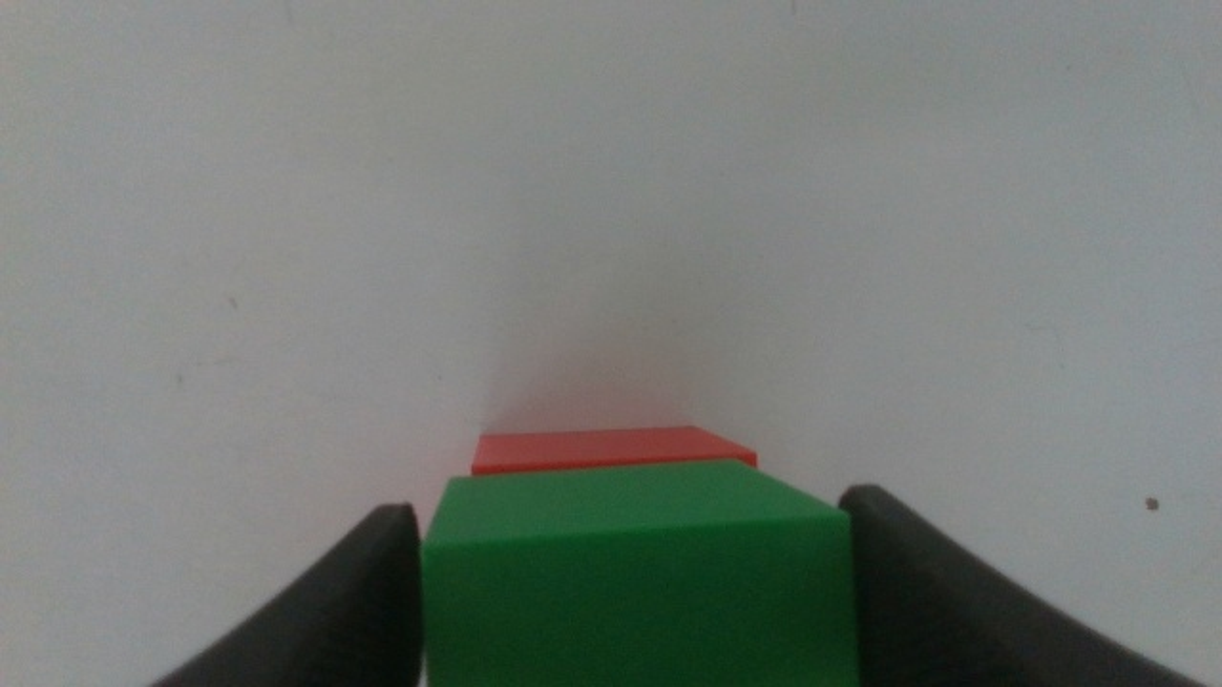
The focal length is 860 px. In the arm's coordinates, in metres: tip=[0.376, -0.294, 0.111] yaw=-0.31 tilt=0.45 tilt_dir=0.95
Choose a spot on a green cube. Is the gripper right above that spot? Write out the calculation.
Green cube: at (636, 584)
Where the gripper would land: (647, 555)
Offset right in the image ≈ -0.004 m
Offset up in the image ≈ 0.000 m
Image right, in the arm's axes = (cos(yaw), sin(yaw)) = (cos(-0.31), sin(-0.31)) = (0.952, -0.305)
Image up, in the arm's axes = (-sin(yaw), cos(yaw)) = (0.305, 0.952)
Move = offset right × image right + offset up × image up = -0.004 × (0.952, -0.305) + 0.000 × (0.305, 0.952) = (-0.004, 0.001) m
New position = tip + move = (0.376, -0.294) + (-0.004, 0.001) = (0.372, -0.293) m
Distance to move = √((-0.004)² + 0.001²) = 0.004 m
Lined up (within 0.02 m)? 0.004 < 0.02, so yes
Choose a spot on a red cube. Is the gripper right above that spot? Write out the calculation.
Red cube: at (611, 453)
Where the gripper would land: (647, 555)
Offset right in the image ≈ 0.003 m
Offset up in the image ≈ 0.009 m
Image right, in the arm's axes = (cos(yaw), sin(yaw)) = (cos(-0.31), sin(-0.31)) = (0.952, -0.305)
Image up, in the arm's axes = (-sin(yaw), cos(yaw)) = (0.305, 0.952)
Move = offset right × image right + offset up × image up = 0.003 × (0.952, -0.305) + 0.009 × (0.305, 0.952) = (0.006, 0.008) m
New position = tip + move = (0.376, -0.294) + (0.006, 0.008) = (0.382, -0.286) m
Distance to move = √(0.006² + 0.008²) = 0.010 m
Lined up (within 0.02 m)? 0.010 < 0.02, so yes
